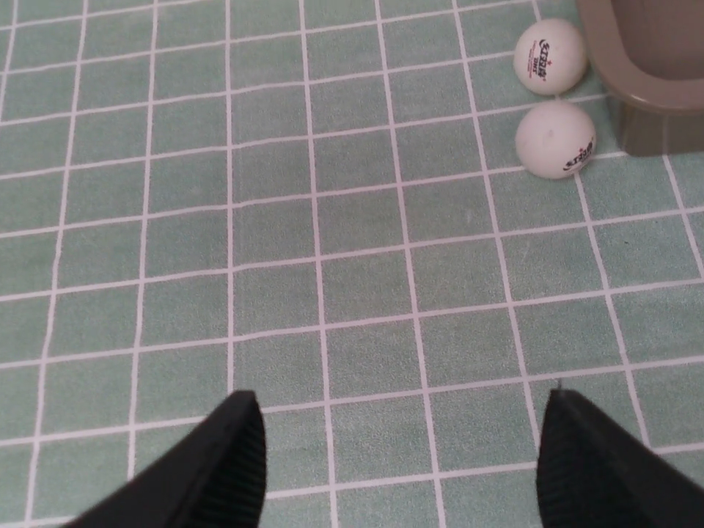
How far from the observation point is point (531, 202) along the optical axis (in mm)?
348

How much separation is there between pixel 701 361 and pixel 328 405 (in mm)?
177

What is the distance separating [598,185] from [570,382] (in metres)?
0.11

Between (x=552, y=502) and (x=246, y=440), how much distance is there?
5.1 centimetres

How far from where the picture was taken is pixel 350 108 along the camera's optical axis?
38.9cm

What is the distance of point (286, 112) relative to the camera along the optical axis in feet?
1.29

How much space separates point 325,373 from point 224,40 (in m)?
0.23

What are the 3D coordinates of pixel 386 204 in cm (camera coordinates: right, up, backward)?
(1.9, 3.2, -35.9)

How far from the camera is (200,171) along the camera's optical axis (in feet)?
1.26

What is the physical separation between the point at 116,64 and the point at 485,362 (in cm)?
29.3

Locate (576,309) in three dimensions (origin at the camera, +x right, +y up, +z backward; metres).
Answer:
(0.111, -0.022, -0.321)

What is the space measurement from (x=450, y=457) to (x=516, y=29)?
255 millimetres

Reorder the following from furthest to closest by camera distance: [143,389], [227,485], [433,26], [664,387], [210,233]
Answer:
[433,26] → [210,233] → [143,389] → [664,387] → [227,485]

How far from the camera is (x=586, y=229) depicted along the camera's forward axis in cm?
33.8

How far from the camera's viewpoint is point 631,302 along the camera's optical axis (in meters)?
0.32

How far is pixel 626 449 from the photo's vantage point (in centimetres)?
9.1

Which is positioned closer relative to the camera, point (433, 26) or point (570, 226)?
point (570, 226)

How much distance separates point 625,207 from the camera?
13.38 inches

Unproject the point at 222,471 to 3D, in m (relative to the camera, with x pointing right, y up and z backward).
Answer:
(-0.018, -0.029, -0.093)

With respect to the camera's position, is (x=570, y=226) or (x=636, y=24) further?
(x=636, y=24)

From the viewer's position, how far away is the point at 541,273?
331 millimetres

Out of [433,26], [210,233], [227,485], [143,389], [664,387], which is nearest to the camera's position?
[227,485]
